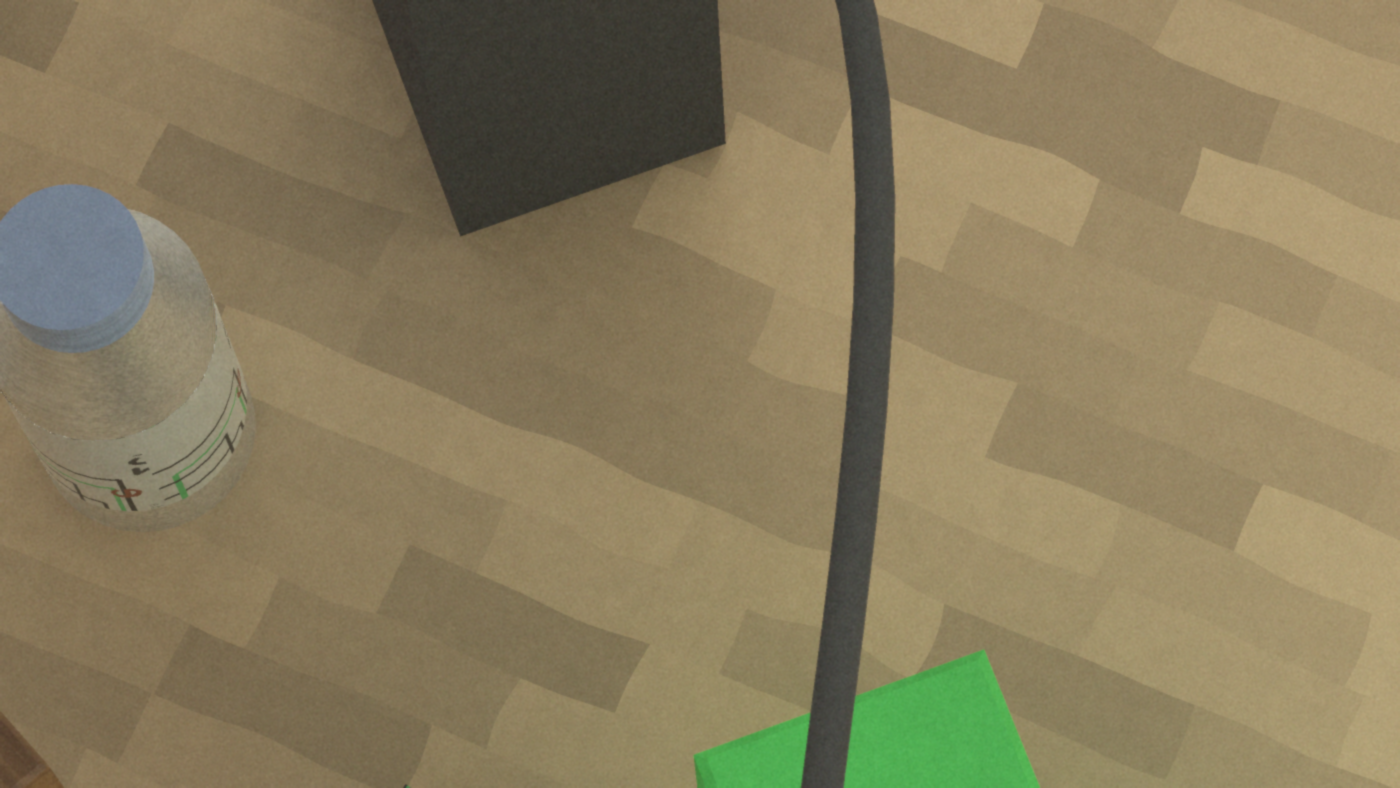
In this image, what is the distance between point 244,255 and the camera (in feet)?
2.98

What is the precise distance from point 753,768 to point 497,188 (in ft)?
0.58

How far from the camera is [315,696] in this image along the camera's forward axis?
2.875ft

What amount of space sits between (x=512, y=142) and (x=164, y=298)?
9.2cm

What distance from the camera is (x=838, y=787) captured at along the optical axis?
0.64m

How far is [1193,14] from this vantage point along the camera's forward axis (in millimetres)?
922

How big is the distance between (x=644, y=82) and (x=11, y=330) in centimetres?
14.4

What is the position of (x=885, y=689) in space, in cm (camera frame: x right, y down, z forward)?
(3.4, 5.5, 77.2)

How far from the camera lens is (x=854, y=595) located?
643mm

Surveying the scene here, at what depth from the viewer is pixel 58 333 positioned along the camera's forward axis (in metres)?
0.80

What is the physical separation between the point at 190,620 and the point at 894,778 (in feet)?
0.61

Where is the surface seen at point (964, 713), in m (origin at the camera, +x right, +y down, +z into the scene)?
(0.049, 0.059, 0.769)

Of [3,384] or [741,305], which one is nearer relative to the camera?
[3,384]

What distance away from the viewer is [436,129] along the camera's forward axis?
0.85 meters

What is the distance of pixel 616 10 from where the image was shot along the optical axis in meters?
0.83

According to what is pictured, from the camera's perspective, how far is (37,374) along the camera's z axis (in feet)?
2.67

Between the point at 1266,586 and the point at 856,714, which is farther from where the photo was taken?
the point at 1266,586

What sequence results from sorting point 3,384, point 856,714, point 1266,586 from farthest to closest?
point 1266,586 → point 3,384 → point 856,714

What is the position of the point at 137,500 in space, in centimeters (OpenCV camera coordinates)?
(-11.7, 2.2, 86.9)

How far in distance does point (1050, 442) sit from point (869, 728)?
139 mm

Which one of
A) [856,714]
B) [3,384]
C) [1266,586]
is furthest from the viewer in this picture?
[1266,586]

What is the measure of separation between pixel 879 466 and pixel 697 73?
0.24 meters
